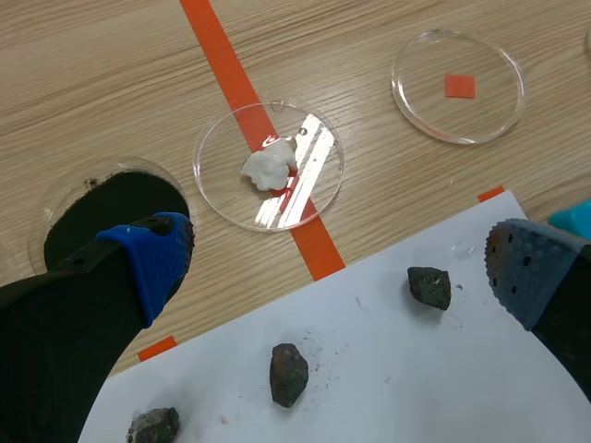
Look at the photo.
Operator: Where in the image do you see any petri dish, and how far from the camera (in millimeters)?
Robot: (213, 185), 221 millimetres
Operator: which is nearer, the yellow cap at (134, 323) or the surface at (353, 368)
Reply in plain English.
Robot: I don't see a yellow cap.
